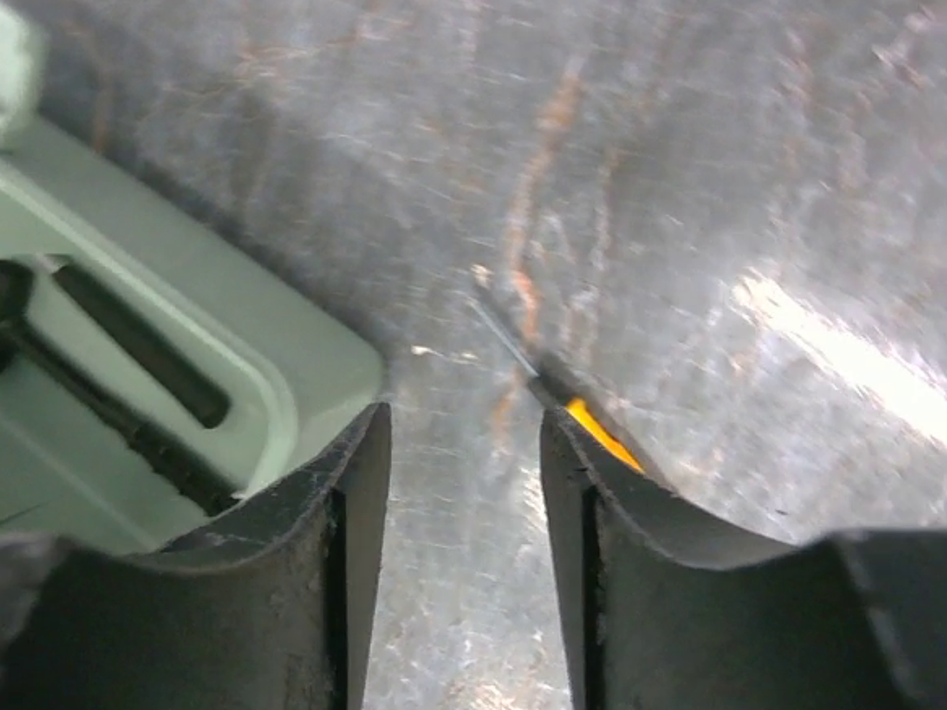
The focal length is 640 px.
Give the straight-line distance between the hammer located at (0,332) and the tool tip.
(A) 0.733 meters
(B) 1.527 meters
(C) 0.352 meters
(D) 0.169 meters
(C) 0.352 meters
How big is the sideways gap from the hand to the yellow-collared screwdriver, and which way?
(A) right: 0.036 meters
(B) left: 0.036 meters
(A) right: 0.036 meters
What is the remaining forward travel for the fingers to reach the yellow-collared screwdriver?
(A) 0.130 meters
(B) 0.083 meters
(B) 0.083 meters
